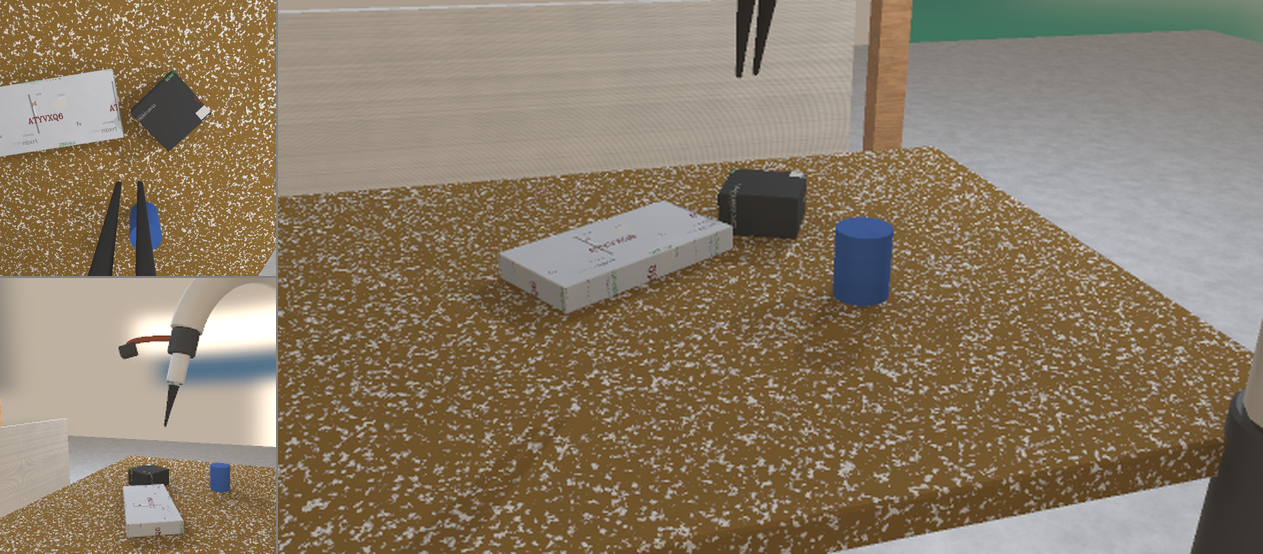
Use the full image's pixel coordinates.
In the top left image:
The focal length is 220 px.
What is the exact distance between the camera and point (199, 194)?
1.166ft

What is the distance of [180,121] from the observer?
28.5 cm

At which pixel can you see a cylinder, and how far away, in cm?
[152,225], 30.1 cm

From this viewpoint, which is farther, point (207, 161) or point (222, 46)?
point (207, 161)

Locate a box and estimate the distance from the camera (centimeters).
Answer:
(170, 111), 28.1 centimeters

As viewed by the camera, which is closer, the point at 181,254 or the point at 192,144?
the point at 192,144

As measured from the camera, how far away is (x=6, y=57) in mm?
301

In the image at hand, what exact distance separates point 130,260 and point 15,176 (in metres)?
0.24

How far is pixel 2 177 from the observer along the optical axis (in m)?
0.34

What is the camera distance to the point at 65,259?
381mm

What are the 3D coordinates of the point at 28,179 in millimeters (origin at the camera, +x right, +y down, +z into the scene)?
(-174, 66, 345)

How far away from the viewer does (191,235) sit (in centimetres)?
37.4

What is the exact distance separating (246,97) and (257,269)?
1.028 feet

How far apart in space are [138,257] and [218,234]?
31.6 cm

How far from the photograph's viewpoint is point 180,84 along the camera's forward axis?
0.897 ft

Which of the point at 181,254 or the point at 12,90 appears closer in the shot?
the point at 12,90

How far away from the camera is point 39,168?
34.1cm

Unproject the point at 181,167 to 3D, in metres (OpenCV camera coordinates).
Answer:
(0.069, 0.048, 0.344)

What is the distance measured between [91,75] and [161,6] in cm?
13.3
